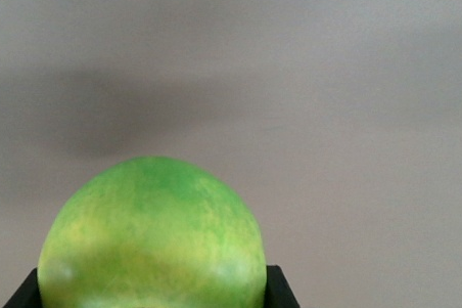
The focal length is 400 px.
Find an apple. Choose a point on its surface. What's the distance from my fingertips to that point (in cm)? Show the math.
Where the fingertips would meet: at (157, 277), depth ≈ 16.4 cm
Apple: at (152, 275), depth ≈ 11.5 cm
Forward = object depth - fingertip depth = 11.5 - 16.4 = -4.9 cm
Right of the fingertips ≈ 0.2 cm
Down from the fingertips ≈ -1.9 cm
Distance = √(forward² + right² + down²) = √((-4.9)² + 0.2² + (-1.9)²) = 5.3 cm
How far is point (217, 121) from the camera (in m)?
0.35
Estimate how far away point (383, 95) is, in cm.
32.4
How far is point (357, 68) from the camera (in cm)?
31.5
